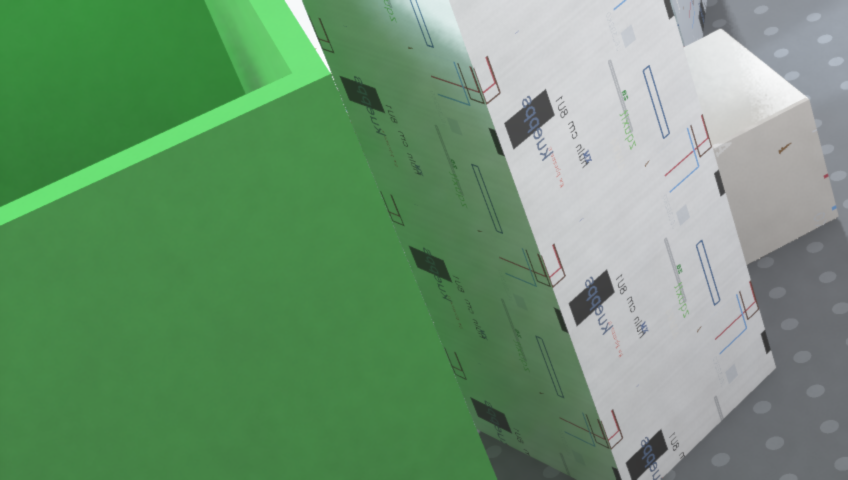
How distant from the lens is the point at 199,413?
0.495m

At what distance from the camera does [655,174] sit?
60.7cm

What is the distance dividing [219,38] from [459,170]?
21.2 cm

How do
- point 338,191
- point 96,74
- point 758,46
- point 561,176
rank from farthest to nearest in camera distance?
1. point 758,46
2. point 96,74
3. point 561,176
4. point 338,191

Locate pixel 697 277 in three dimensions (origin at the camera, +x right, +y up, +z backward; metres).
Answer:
(0.082, -0.011, -0.632)

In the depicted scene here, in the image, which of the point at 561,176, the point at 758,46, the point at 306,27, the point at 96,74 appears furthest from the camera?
the point at 306,27

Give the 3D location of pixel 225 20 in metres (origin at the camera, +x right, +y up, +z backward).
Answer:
(-0.063, 0.070, -0.673)

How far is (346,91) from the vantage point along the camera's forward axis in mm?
610

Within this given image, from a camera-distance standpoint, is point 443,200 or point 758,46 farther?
point 758,46

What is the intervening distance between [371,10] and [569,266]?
9.2 cm

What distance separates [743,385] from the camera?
26.07 inches

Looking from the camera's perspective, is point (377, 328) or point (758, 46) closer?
point (377, 328)

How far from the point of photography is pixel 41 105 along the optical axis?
0.767m

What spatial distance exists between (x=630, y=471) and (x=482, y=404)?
0.203ft

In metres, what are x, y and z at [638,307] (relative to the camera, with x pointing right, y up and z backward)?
(0.063, -0.020, -0.618)

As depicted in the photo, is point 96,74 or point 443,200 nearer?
point 443,200

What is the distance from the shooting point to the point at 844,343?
0.671 m

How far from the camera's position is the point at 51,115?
770mm

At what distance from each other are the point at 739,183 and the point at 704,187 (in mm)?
78

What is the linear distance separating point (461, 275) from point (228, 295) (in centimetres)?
15.9

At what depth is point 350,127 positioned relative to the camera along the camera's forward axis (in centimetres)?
46.9

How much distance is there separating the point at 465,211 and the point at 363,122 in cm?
4.2

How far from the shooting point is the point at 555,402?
63.6 centimetres
